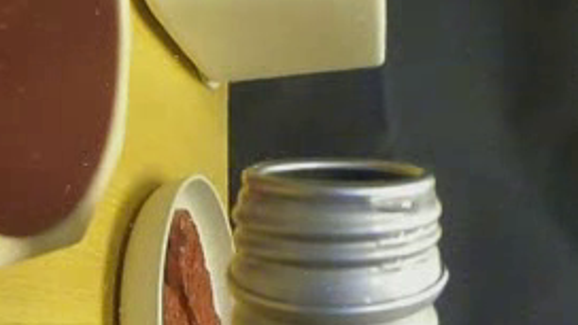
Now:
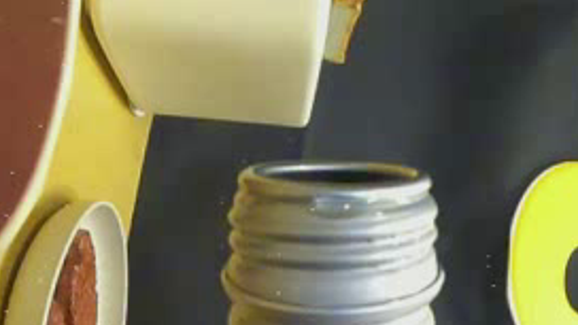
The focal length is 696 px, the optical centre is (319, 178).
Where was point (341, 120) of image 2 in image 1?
[417, 52]
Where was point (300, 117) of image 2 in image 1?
[376, 56]
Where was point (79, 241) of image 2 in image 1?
[179, 221]
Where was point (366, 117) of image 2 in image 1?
[442, 45]
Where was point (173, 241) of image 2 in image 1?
hidden
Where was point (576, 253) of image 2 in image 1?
out of view
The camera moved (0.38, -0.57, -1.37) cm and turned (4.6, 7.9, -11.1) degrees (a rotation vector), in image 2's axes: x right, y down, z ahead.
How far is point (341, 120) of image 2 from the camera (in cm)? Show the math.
Match in image 1: (417, 52)
Lens distortion: too large to triangulate
Estimated depth ≈ 80.3 cm
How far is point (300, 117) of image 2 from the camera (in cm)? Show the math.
Match in image 1: (376, 56)
Lens distortion: too large to triangulate
Estimated depth ≈ 56.0 cm
